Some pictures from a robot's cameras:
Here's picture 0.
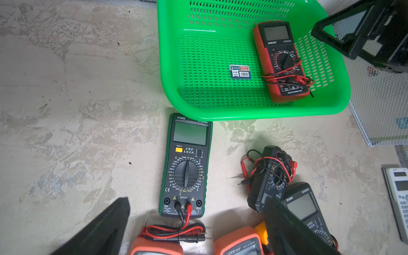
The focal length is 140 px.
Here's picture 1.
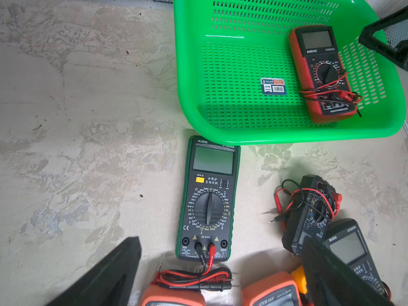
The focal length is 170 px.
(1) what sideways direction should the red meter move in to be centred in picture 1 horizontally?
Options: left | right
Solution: left
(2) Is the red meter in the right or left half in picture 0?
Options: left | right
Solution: right
